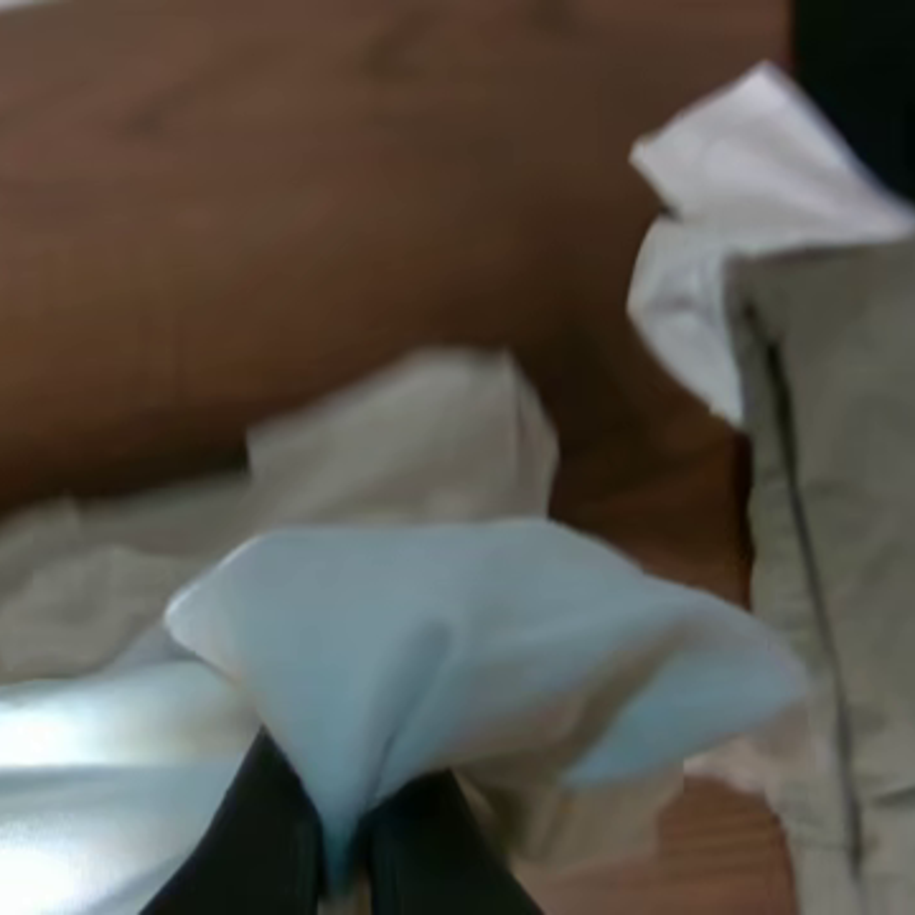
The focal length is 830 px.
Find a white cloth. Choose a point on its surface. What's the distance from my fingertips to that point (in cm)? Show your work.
Where the fingertips would meet: at (348, 756), depth ~ 9.5 cm
White cloth: at (756, 176), depth ~ 38.2 cm
Forward = object depth - fingertip depth = 38.2 - 9.5 = 28.7 cm
Right of the fingertips ~ 18.9 cm
Down from the fingertips ~ -16.4 cm
Straight-line distance = sqrt(forward**2 + right**2 + down**2) = sqrt(28.7**2 + 18.9**2 + (-16.4)**2) = 38.1 cm
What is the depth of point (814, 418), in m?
0.307
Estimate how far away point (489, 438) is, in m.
0.367
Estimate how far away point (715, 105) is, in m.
0.404
